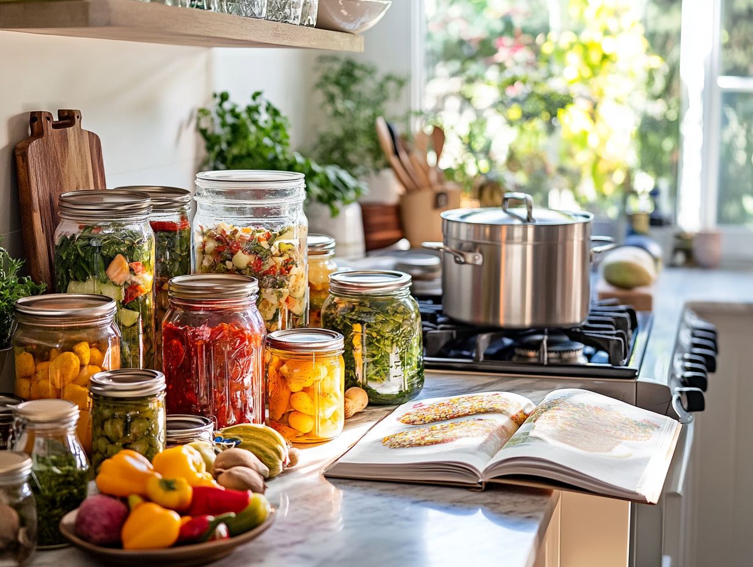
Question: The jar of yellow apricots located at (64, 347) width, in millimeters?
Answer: About 111 millimeters.

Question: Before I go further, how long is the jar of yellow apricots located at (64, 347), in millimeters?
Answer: About 158 millimeters.

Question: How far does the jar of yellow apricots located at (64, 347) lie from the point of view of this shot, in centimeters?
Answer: About 144.0 centimeters.

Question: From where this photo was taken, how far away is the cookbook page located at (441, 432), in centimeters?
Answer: About 158.7 centimeters.

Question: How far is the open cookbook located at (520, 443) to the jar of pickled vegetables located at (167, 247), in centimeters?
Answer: About 50.3 centimeters.

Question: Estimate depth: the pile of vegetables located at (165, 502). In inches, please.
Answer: About 51.3 inches.

